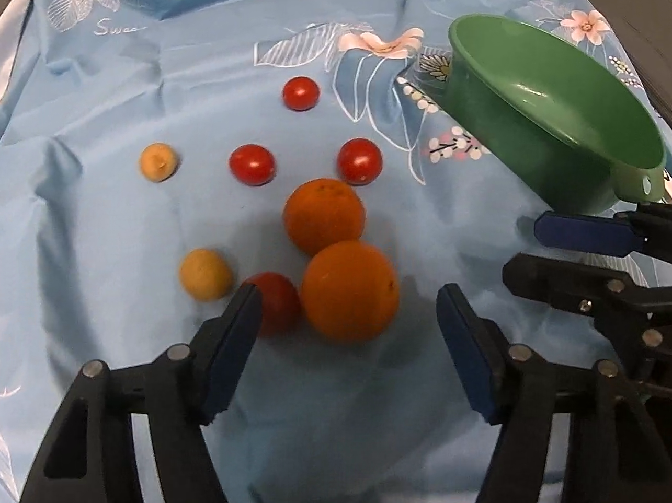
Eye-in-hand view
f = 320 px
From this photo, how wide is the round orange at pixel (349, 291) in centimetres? 4.1
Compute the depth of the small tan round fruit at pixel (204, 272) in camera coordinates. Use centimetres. 13.9
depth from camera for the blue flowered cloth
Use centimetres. 12.0
